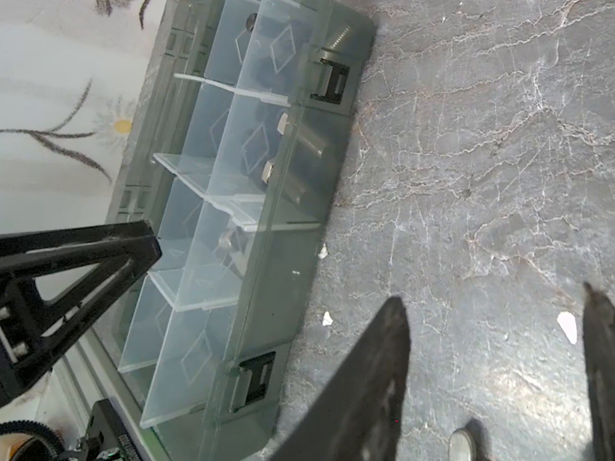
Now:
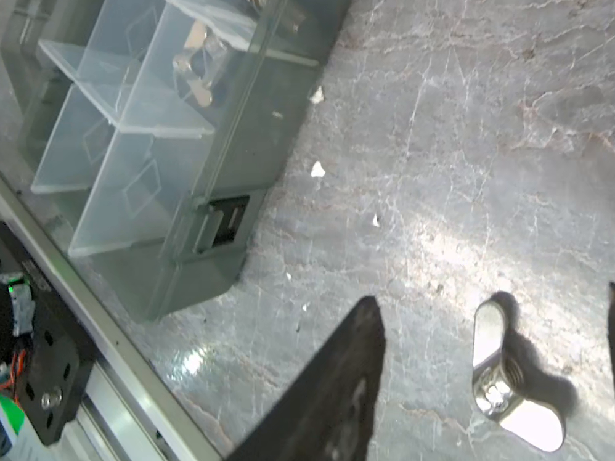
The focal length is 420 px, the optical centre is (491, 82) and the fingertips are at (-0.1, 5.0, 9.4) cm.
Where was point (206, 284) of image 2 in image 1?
[248, 440]
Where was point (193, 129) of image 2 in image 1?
[233, 297]
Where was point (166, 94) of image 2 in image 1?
[217, 267]
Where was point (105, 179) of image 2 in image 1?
[166, 354]
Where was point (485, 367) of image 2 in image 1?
out of view
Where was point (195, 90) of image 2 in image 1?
[235, 261]
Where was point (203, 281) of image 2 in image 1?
[245, 437]
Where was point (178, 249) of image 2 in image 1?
[217, 410]
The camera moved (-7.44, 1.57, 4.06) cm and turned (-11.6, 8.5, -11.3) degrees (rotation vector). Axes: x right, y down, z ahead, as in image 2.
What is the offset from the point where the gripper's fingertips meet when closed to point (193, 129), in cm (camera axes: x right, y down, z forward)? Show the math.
In image 1: (233, 297)
Lens distortion: small
Corrected for the turn = (233, 297) rotated by (11.6, -8.5, 11.3) degrees = (129, 155)
Disparity in x = 129 - 193 = -64 px
Pixels from centre = 129 - 491 = -362 px
Depth = (focal length * move right - pixels from centre * move ahead) / disparity = (420 * (-7.44) - (-362) * 4.06) / (-64) = (-3124.8 - (-1469.72)) / (-64) = -1655.08 / (-64) = 25.9 cm
Right of the camera ≈ -18.6 cm
Down from the camera ≈ 2.8 cm
Offset = (right, down, depth) - fingertips = (-18.6, 2.8, 25.9) - (-0.1, 5.0, 9.4) = (-18.5, -2.2, 16.5) cm
Between the fingers? no
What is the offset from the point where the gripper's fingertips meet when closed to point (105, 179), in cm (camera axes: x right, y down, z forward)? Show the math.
In image 1: (166, 354)
Lens distortion: small
Corrected for the turn = (166, 354) rotated by (11.6, -8.5, 11.3) degrees = (48, 200)
Disparity in x = 48 - 105 = -57 px
Pixels from centre = 48 - 491 = -443 px
Depth = (focal length * move right - pixels from centre * move ahead) / disparity = (420 * (-7.44) - (-443) * 4.06) / (-57) = (-3124.8 - (-1798.58)) / (-57) = -1326.22 / (-57) = 23.3 cm
Right of the camera ≈ -21.6 cm
Down from the camera ≈ 5.1 cm
Offset = (right, down, depth) - fingertips = (-21.6, 5.1, 23.3) - (-0.1, 5.0, 9.4) = (-21.5, 0.1, 13.9) cm
Between the fingers? no
